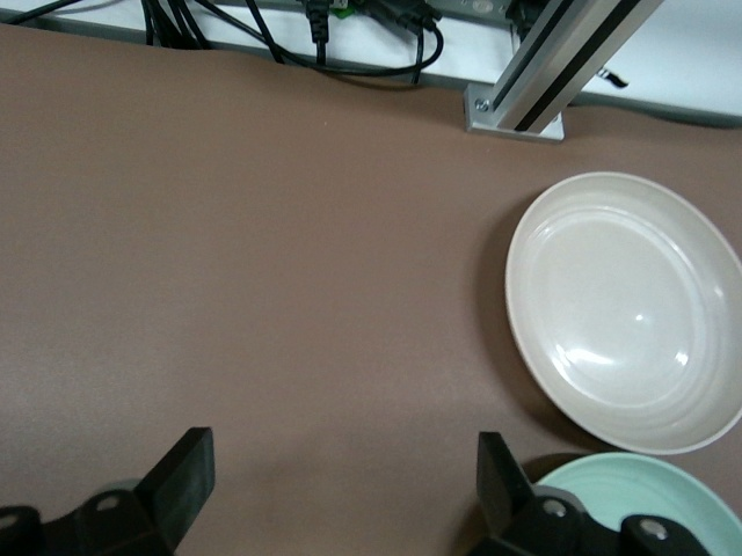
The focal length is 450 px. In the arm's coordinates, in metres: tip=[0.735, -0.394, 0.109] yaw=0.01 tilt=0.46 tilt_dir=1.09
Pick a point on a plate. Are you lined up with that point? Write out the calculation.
Plate: at (624, 280)
Where the gripper would land: (317, 445)
Error right in the picture ~ 0.228 m
Error up in the picture ~ 0.112 m
Picture right, in the arm's axes = (cos(yaw), sin(yaw)) = (cos(0.01), sin(0.01)) = (1.000, 0.010)
Picture up, in the arm's axes = (-sin(yaw), cos(yaw)) = (-0.010, 1.000)
Move = error right * picture right + error up * picture up = 0.228 * (1.000, 0.010) + 0.112 * (-0.010, 1.000) = (0.227, 0.114) m
New position = tip + move = (0.735, -0.394) + (0.227, 0.114) = (0.962, -0.280) m
Length of the move = sqrt(0.227**2 + 0.114**2) = 0.254 m
Lined up (within 0.02 m)? 0.254 >= 0.02, so no
